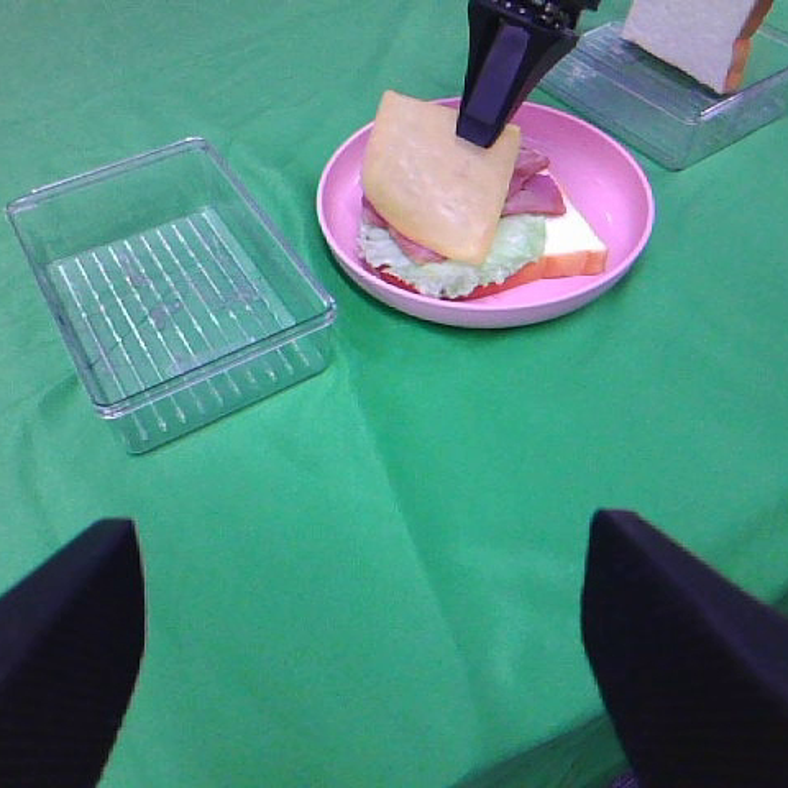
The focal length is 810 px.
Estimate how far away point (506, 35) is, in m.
0.425
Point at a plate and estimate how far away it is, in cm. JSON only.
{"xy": [601, 176], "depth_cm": 54.1}
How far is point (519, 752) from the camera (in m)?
0.333
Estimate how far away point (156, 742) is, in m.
0.336
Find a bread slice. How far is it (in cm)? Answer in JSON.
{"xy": [703, 36], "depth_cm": 61.3}
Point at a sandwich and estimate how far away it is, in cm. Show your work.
Pixel: (463, 220)
Opposite edges: (362, 180), (606, 246)
Size in the image = √((606 − 362)² + (246 − 180)²) = 253 px
True size ≈ 15.3 cm
Depth = focal length × true size / size in the image = 810 × 15.3 / 253 = 49.0 cm
